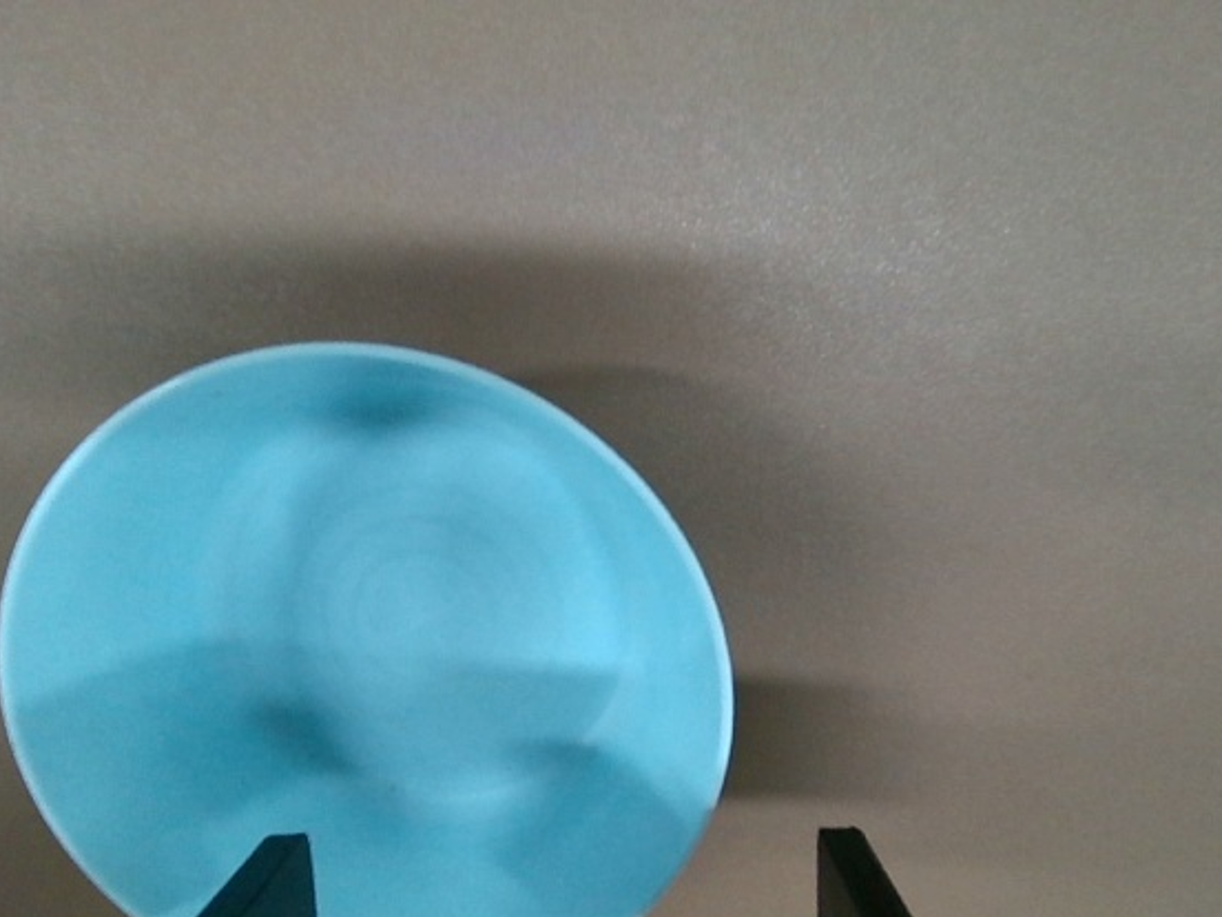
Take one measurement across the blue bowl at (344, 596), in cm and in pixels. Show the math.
Physical size ≈ 12.0 cm
Edges: (27, 521), (704, 824)
Apparent size = sqrt((704 - 27)^2 + (824 - 521)^2) = 742 px
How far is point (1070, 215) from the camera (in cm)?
15.7
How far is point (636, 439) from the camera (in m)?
0.17
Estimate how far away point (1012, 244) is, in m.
0.16
